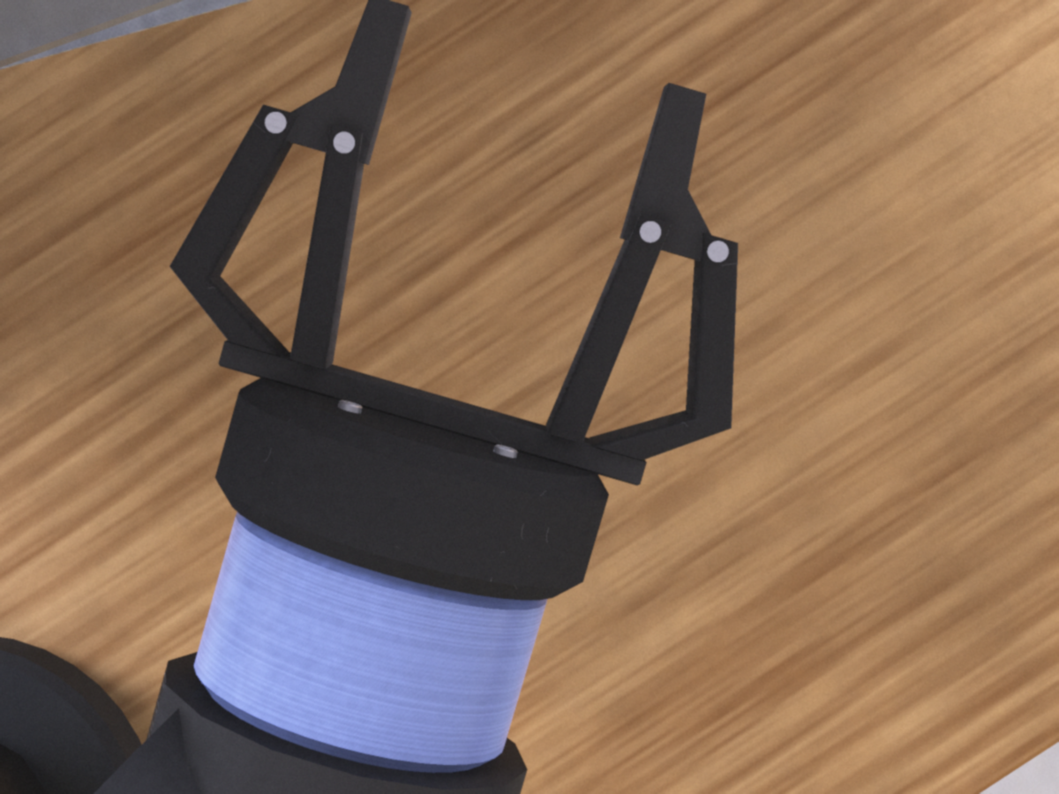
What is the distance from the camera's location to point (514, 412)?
2.343 ft

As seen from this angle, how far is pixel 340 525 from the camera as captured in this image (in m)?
0.38

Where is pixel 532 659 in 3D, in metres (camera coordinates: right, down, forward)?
(0.001, 0.099, 0.712)

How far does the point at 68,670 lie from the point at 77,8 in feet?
0.81

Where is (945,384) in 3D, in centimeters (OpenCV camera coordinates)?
(15.6, -0.5, 71.3)

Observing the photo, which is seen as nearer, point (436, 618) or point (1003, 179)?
point (436, 618)

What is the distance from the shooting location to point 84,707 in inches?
26.82

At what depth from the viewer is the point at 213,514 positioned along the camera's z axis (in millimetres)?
715

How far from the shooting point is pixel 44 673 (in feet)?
2.24

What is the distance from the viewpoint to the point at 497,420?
0.41m

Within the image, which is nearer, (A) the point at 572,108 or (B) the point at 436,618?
(B) the point at 436,618

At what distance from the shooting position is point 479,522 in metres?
0.38

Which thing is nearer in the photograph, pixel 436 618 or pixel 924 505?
pixel 436 618

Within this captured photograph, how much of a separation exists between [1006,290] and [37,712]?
389mm

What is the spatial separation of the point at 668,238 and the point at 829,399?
0.32m

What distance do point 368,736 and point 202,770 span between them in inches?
1.39

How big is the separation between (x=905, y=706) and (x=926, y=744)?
0.02 m

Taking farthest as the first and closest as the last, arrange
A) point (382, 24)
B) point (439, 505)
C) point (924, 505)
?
1. point (924, 505)
2. point (382, 24)
3. point (439, 505)

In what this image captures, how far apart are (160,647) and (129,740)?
0.123 feet

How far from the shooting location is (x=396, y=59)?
41.0 centimetres

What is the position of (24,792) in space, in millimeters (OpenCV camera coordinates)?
(-176, 138, 659)

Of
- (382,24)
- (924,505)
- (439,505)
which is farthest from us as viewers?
(924,505)

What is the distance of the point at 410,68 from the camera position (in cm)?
71.7
